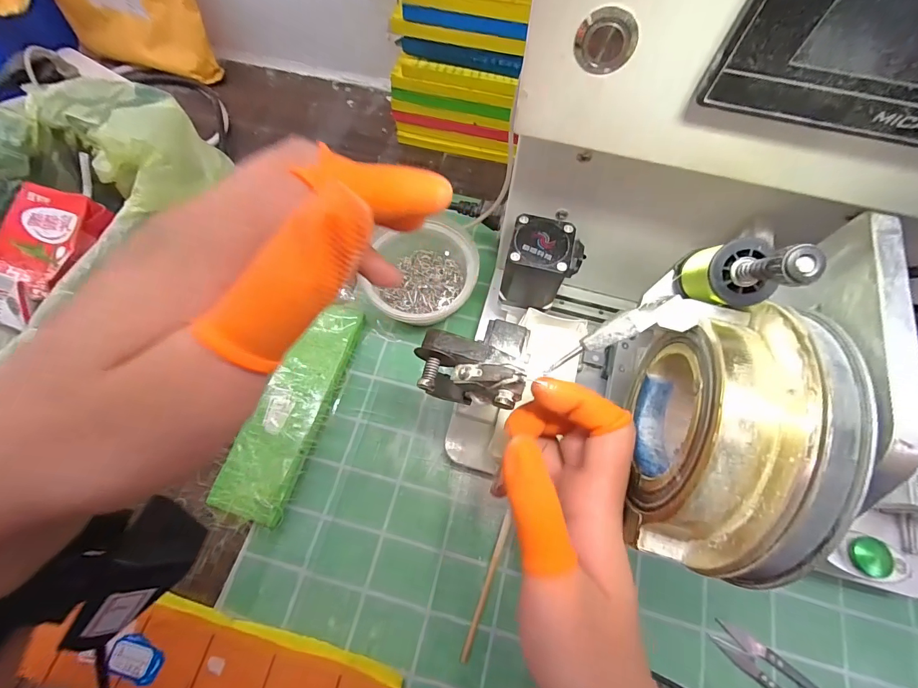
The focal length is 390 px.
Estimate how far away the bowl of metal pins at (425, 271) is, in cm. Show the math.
Edges: (358, 280), (477, 280)
Physical size ≈ 10.5 cm
Apparent size = 477 − 358 = 119 px
Distance from the camera = focal length × physical size / apparent size = 390 × 10.5 / 119 = 34.4 cm
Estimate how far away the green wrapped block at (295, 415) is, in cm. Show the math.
Edges: (337, 305), (239, 517)
Physical size ≈ 19.3 cm
Apparent size = √((337 − 239)² + (517 − 305)²) = 234 px
Distance from the camera = focal length × physical size / apparent size = 390 × 19.3 / 234 = 32.2 cm
